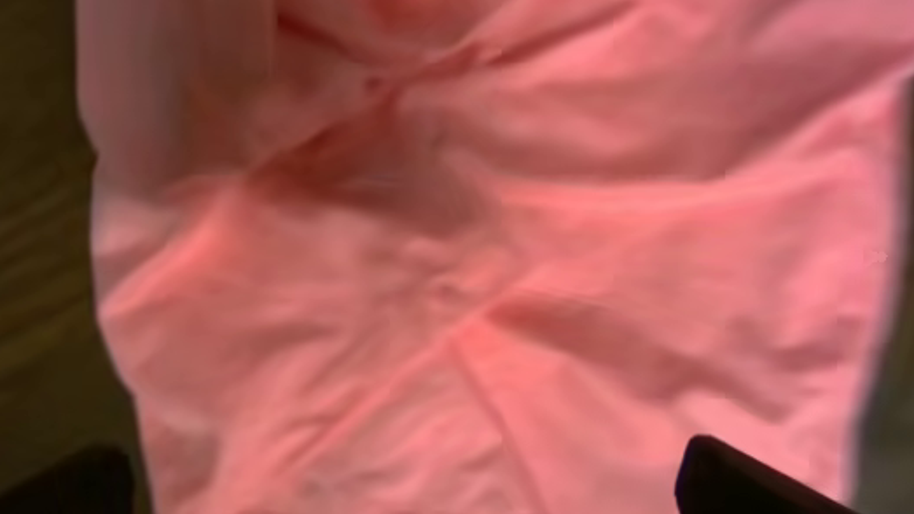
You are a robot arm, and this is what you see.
Compute the distance between the fingertips and the pink cloth @ (500,179).
Options: 55 cm | 30 cm | 16 cm
16 cm
